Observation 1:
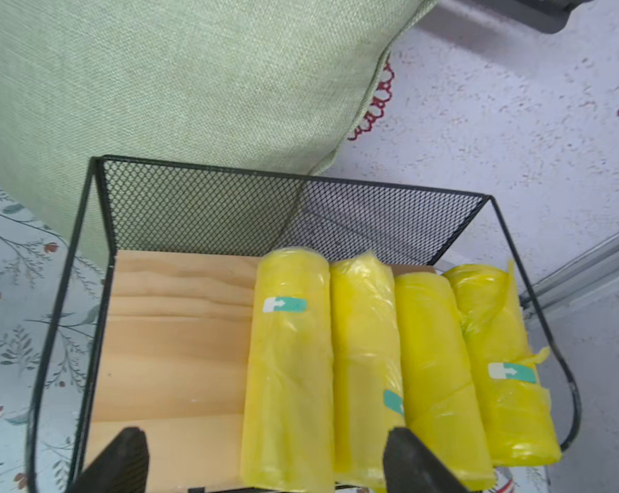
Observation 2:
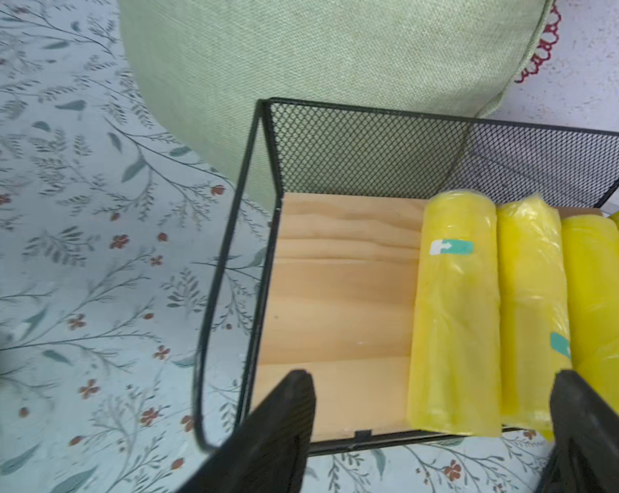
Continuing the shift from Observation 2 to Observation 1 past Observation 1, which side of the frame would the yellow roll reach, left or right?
Left
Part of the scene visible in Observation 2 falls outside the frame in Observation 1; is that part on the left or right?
Left
